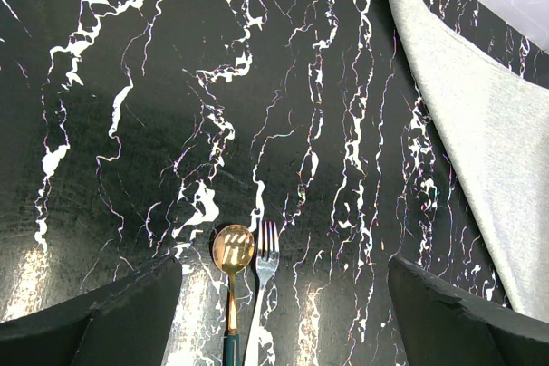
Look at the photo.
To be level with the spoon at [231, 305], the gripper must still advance 70 mm.
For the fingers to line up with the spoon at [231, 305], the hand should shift 55 mm to the left.
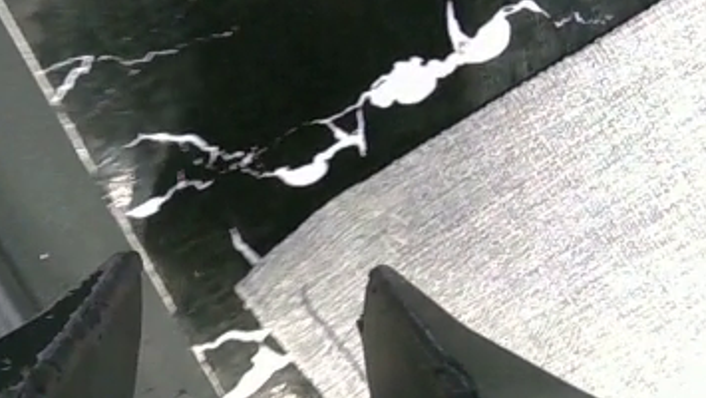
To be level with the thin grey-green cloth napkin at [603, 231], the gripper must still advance 11 mm.
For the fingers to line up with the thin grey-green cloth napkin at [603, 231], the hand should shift 72 mm to the right.
